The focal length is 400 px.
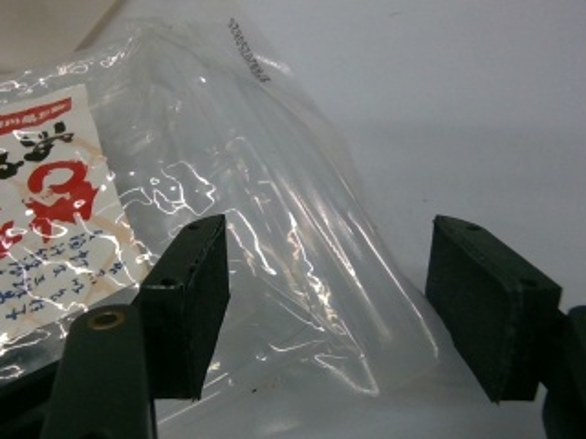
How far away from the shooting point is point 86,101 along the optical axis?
0.151 metres

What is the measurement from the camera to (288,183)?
0.448 feet

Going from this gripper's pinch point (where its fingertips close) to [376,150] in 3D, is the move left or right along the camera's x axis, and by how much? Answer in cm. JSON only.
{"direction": "right", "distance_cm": 2.1}

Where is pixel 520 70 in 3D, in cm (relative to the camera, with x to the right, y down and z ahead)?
(9.0, -5.9, 15.6)

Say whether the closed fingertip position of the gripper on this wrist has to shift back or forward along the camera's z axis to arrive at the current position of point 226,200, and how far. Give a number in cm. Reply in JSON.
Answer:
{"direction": "forward", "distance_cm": 2.6}

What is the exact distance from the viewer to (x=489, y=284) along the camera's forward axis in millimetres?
73

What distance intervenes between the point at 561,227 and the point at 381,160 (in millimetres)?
60

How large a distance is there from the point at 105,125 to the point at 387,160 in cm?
12.1

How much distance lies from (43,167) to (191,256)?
0.297 feet

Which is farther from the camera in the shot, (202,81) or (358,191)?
(202,81)

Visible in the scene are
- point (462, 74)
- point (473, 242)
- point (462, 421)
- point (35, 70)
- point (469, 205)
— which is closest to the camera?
point (473, 242)

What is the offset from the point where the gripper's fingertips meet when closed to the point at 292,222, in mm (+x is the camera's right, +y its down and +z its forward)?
(-9, -6, 16)

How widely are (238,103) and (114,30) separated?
103mm

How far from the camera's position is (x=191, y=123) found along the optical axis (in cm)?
16.5

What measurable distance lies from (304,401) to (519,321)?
2.56 inches

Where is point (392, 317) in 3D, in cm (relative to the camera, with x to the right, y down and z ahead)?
(2.8, 2.7, 11.0)

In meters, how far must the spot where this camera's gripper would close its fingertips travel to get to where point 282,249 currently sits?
0.017

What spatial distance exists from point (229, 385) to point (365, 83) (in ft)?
0.408

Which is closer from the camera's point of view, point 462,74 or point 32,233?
point 32,233

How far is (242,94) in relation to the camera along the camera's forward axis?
17.0cm

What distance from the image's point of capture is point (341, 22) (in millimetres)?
187

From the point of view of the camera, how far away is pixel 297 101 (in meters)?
0.163

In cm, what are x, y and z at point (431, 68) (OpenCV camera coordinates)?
(5.7, -6.2, 16.2)

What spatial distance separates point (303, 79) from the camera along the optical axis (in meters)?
0.170

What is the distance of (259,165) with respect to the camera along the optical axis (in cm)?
14.2

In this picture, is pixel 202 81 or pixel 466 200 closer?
pixel 466 200

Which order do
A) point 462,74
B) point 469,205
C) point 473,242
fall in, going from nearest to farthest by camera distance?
point 473,242, point 469,205, point 462,74
